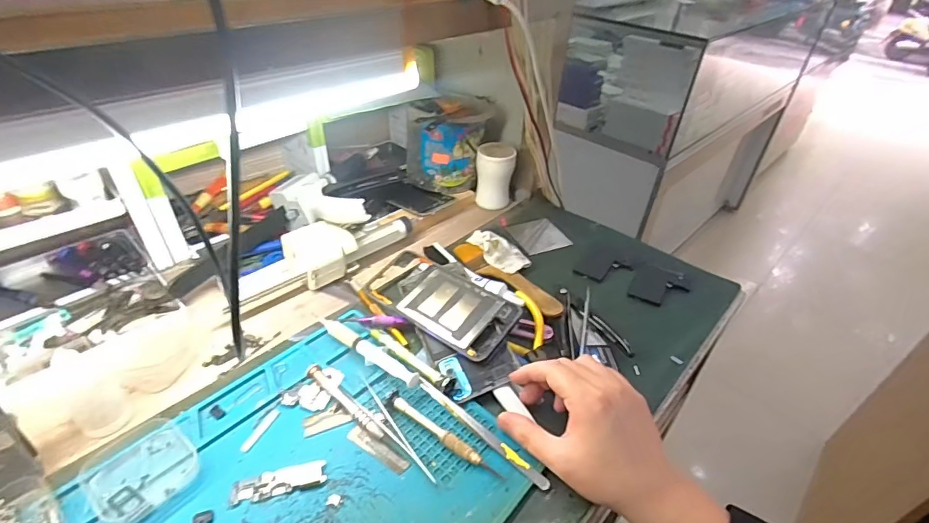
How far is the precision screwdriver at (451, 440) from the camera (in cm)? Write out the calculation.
Edge pixels: (388, 396), (501, 477)
Real size across the line of sight ≈ 11.2 cm
Size in pixels = √((501 − 388)² + (477 − 396)²) = 139 px
Focal length ≈ 460 px
Distance from the camera = focal length × real size / size in pixels = 460 × 11.2 / 139 = 37.1 cm
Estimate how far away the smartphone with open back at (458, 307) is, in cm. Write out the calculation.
Edge pixels: (415, 284), (504, 339)
Real size across the line of sight ≈ 10.6 cm
Size in pixels = √((504 − 415)² + (339 − 284)²) = 105 px
Distance from the camera = focal length × real size / size in pixels = 460 × 10.6 / 105 = 46.4 cm
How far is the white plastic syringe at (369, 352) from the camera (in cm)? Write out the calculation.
Edge pixels: (319, 319), (419, 383)
Real size across the line of sight ≈ 11.2 cm
Size in pixels = √((419 − 319)² + (383 − 319)²) = 119 px
Distance from the camera = focal length × real size / size in pixels = 460 × 11.2 / 119 = 43.3 cm
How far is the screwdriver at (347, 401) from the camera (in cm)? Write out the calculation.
Edge pixels: (309, 367), (383, 436)
Real size across the line of sight ≈ 8.6 cm
Size in pixels = √((383 − 309)² + (436 − 367)²) = 101 px
Distance from the camera = focal length × real size / size in pixels = 460 × 8.6 / 101 = 39.2 cm
